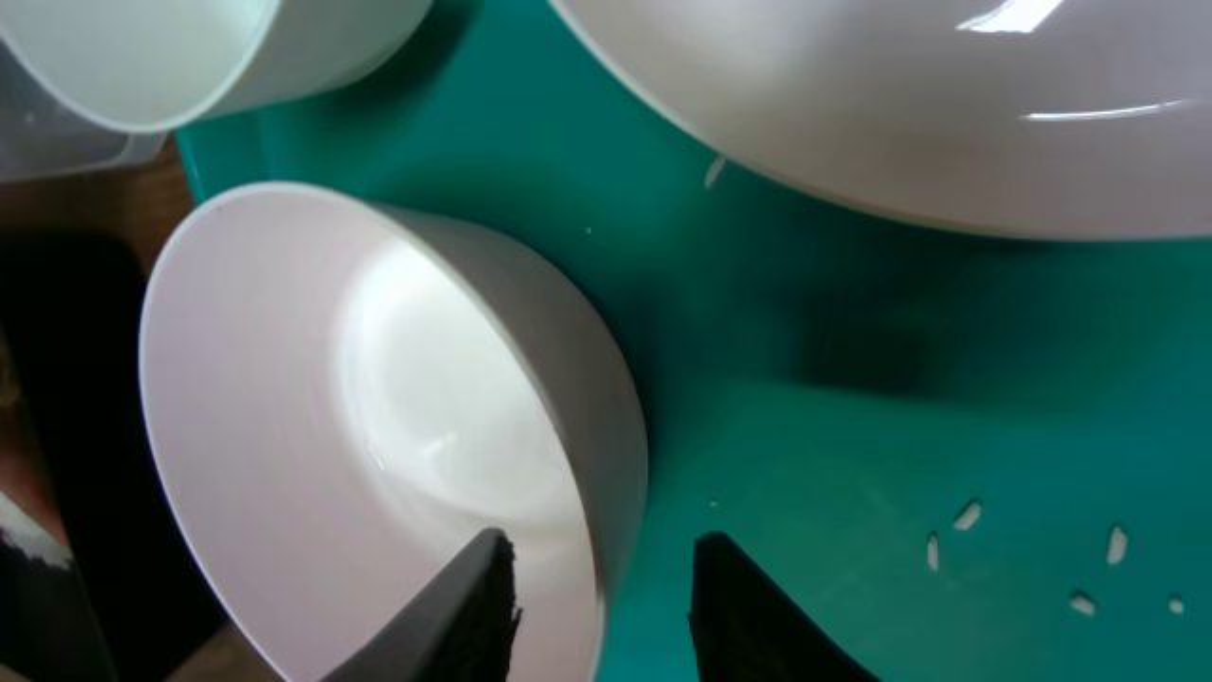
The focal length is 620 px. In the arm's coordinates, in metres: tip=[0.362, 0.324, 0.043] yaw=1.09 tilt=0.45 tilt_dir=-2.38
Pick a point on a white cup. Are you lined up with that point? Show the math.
White cup: pixel (154, 65)
Going straight down, the gripper lands at: (617, 538)
Error right in the picture: about -0.117 m
Error up in the picture: about 0.079 m
Picture right, in the arm's axes = (cos(yaw), sin(yaw)) = (cos(1.09), sin(1.09)) = (0.462, 0.887)
Picture up, in the arm's axes = (-sin(yaw), cos(yaw)) = (-0.887, 0.462)
Move = error right * picture right + error up * picture up = -0.117 * (0.462, 0.887) + 0.079 * (-0.887, 0.462) = (-0.124, -0.067) m
Goal = tip + move = (0.362, 0.324) + (-0.124, -0.067) = (0.238, 0.257) m
Length of the move = sqrt((-0.124)^2 + (-0.067)^2) = 0.141 m
Lined up (within 0.02 m)? 0.141 >= 0.02, so no
